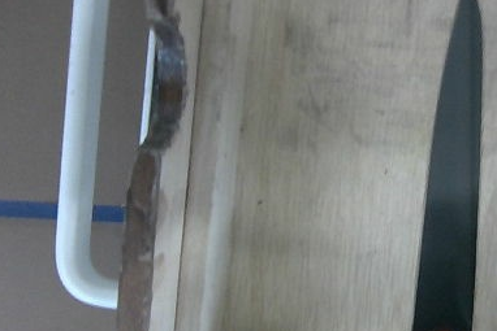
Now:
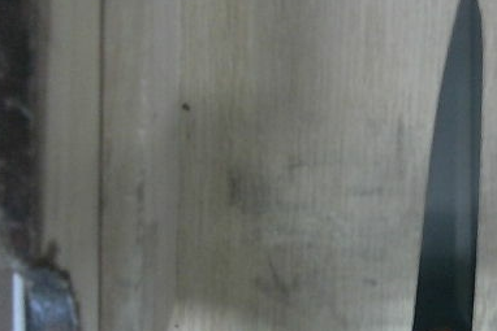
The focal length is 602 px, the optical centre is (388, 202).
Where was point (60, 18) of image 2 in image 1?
out of view
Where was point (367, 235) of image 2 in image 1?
[380, 77]
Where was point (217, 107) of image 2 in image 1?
out of view
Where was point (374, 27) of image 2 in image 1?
out of view
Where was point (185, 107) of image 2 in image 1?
out of view
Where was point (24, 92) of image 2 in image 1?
out of view
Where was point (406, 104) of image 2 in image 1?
out of view
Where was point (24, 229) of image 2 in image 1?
out of view
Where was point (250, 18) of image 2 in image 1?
out of view
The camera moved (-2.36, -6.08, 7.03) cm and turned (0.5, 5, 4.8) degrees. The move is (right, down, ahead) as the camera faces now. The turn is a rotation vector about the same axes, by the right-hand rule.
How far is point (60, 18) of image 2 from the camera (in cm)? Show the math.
Same point in image 1: out of view, so can't triangulate
Depth by eye ≈ 11.3 cm
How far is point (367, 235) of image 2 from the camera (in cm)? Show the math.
Same point in image 1: (380, 77)
Lens distortion: small
Without the rotation = (380, 77) rotated by (-0.5, -5, -4.8) degrees = (317, 85)
Shift in y = 85 - 235 = -150 px
Pixels from centre = 85 - 202 = -117 px
Depth = (focal length * move down - pixels from centre * move ahead) / shift = (602 * (-6.08) - (-117) * 7.03) / (-150) = (-3660.16 - (-822.51)) / (-150) = -2837.65 / (-150) = 18.9 cm
